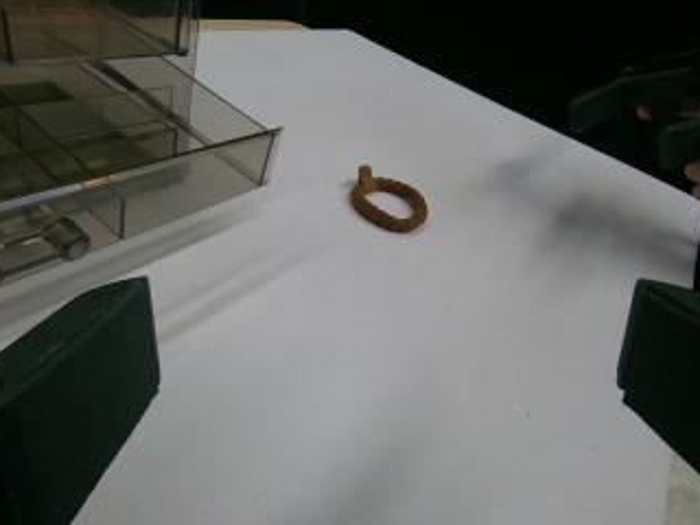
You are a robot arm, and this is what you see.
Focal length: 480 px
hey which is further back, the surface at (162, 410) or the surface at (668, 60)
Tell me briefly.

The surface at (668, 60) is the more distant one.

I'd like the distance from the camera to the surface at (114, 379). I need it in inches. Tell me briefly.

I'd say 3.0 inches.

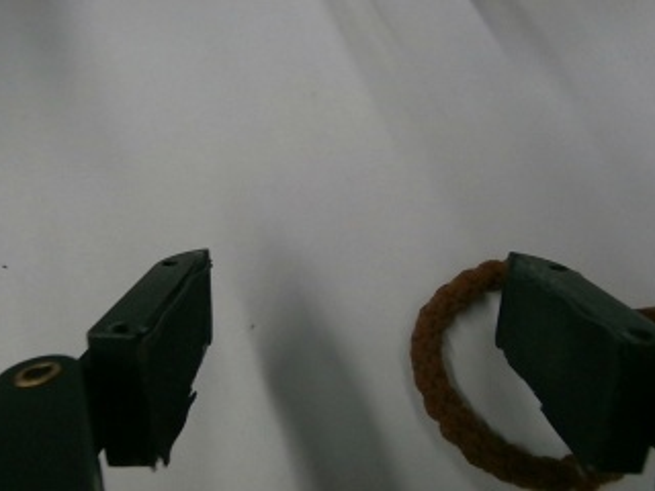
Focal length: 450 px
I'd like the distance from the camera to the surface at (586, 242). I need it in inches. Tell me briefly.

I'd say 4.6 inches.

